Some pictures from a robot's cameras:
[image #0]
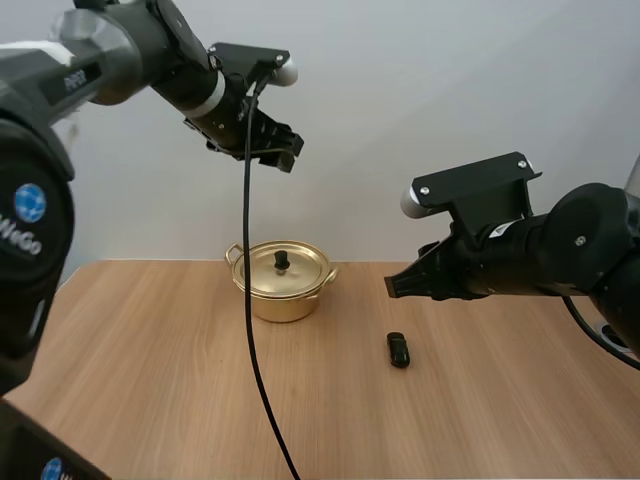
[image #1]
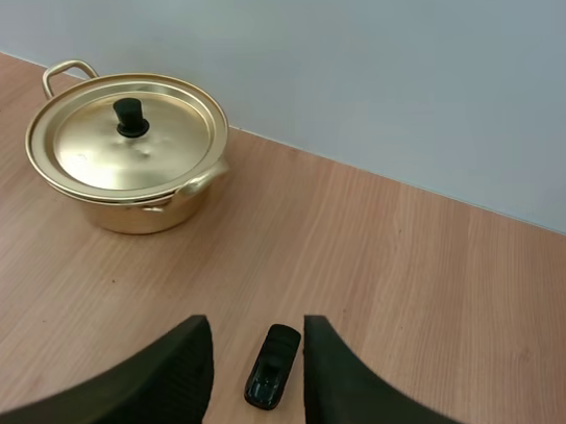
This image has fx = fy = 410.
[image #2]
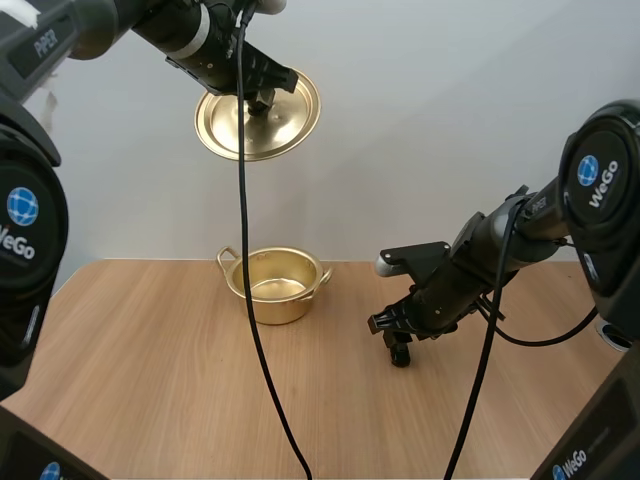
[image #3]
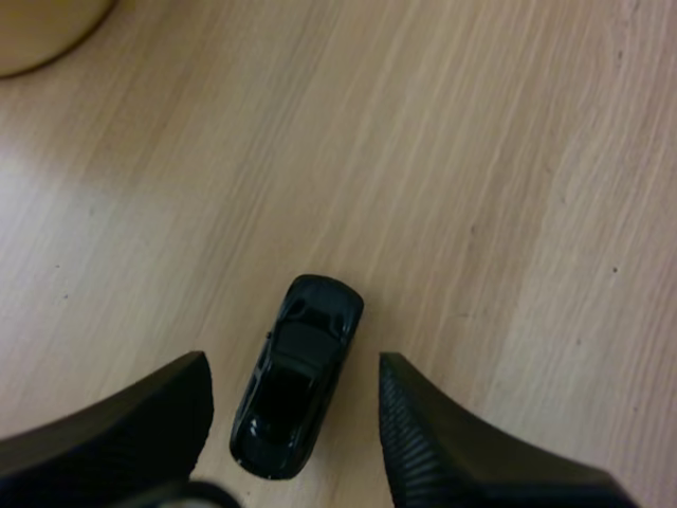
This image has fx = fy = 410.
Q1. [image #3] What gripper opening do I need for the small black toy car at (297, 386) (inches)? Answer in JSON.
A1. {"answer_in": 1.1}

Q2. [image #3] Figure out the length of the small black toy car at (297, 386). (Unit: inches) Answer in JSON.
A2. {"answer_in": 2.8}

